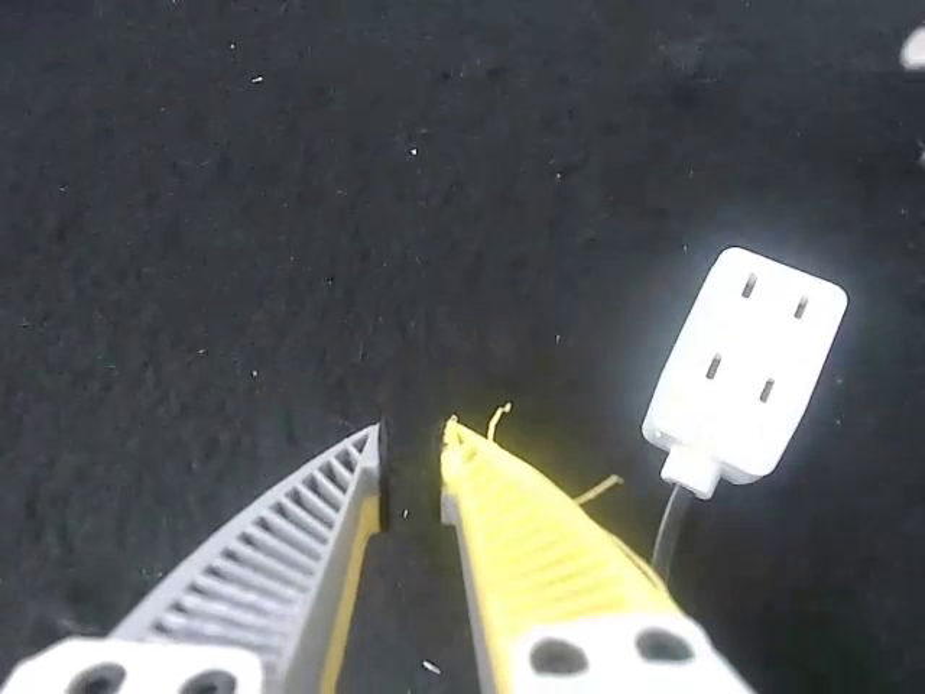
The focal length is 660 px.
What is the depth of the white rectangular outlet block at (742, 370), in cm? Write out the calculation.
Physical span ~ 5.7 cm
Edge pixels: (687, 491), (790, 268)
Span in pixels = sqrt((790 - 687)**2 + (491 - 268)**2) = 246 px
Depth = focal length * physical span / span in pixels = 660 * 5.7 / 246 = 15.3 cm
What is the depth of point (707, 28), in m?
0.221
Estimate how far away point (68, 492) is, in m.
0.176
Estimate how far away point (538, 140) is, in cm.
20.8
